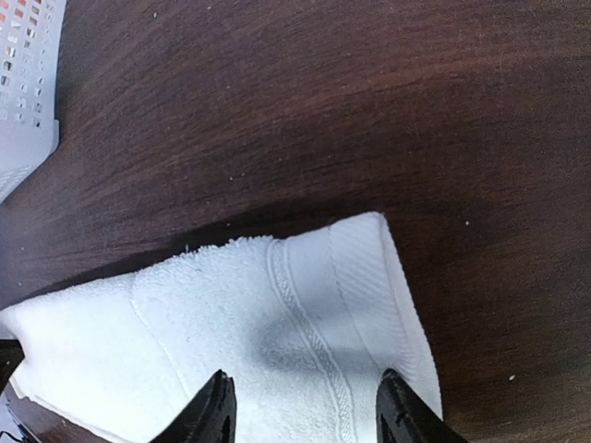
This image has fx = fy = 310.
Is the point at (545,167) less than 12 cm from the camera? Yes.
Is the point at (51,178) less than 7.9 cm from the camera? No.
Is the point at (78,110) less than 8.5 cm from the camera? No.
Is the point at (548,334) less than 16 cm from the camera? Yes.
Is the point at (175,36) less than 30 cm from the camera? Yes.
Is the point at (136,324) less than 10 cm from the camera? No.
